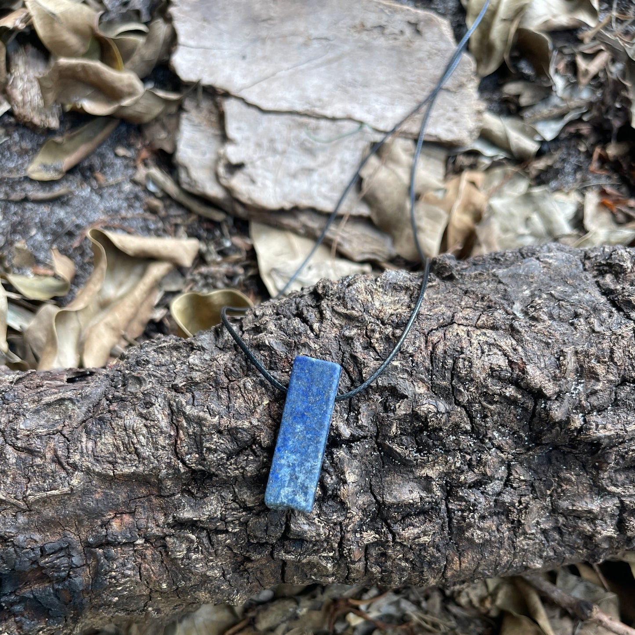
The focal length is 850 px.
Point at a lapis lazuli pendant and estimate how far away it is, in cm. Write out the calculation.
Position in the image: (302, 435)
Endpoints: (286, 509), (319, 360)
Size in the image = √((319 − 286)² + (509 − 360)²) = 153 px
Actual size ≈ 3.3 cm
Depth = focal length × actual size ÷ size in the image = 850 × 3.3 ÷ 153 = 18.3 cm
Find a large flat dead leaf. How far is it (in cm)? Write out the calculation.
Position in the image: (107, 300)
Endpoints: (37, 366), (194, 239)
Size in the image = √((194 − 37)² + (366 − 239)²) = 202 px
Actual size ≈ 5.9 cm
Depth = focal length × actual size ÷ size in the image = 850 × 5.9 ÷ 202 = 24.8 cm
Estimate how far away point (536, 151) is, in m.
0.289
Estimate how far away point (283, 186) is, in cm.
27.2
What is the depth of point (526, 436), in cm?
18.8
